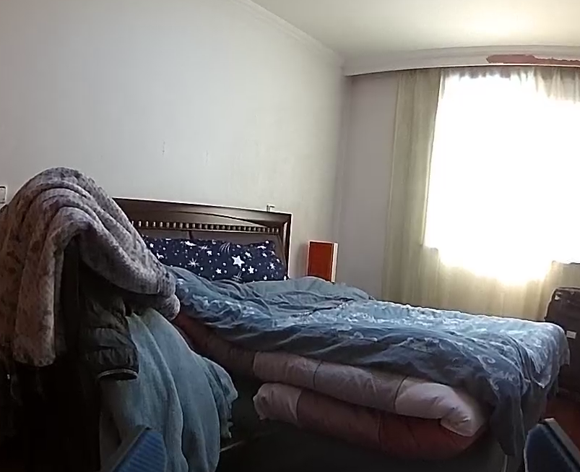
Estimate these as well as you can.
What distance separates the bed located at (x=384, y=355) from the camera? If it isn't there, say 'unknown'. 91.7 centimeters.
